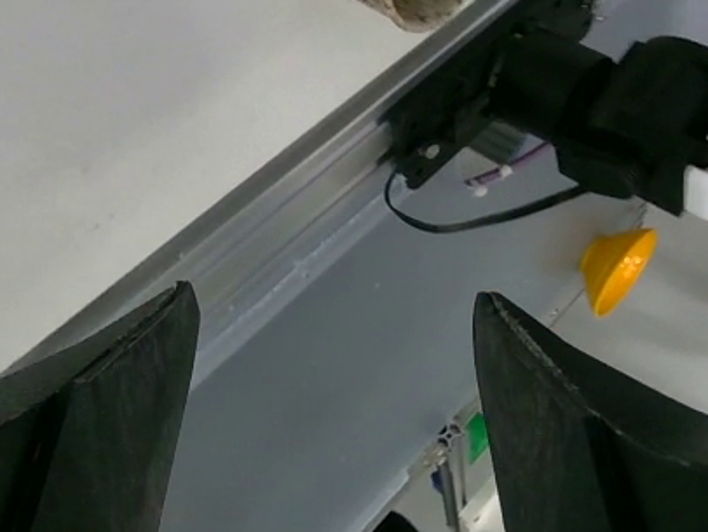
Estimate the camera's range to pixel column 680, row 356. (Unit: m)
1.247
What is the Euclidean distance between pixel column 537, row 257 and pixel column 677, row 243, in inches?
17.5
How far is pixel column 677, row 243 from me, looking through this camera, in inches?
40.7
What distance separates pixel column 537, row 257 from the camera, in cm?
71.2
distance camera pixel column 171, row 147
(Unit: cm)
29.0
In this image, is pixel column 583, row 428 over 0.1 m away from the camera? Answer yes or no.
no
